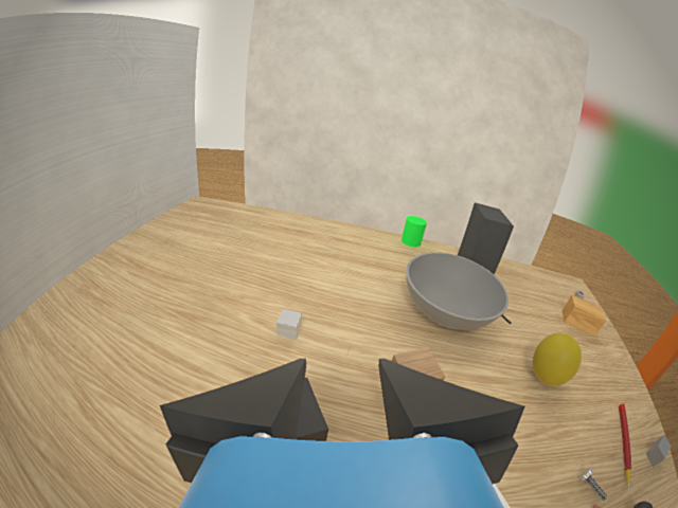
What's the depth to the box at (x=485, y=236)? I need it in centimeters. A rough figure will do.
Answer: 33cm
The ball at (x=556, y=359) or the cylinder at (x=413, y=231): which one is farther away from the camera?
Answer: the cylinder
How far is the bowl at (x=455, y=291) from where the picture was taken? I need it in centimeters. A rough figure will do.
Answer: 34cm
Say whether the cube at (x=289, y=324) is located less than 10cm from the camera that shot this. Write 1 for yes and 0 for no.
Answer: 0
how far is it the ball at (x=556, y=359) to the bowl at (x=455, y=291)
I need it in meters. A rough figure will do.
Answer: 0.16m
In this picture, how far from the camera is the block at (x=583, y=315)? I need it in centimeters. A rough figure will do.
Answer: 28cm
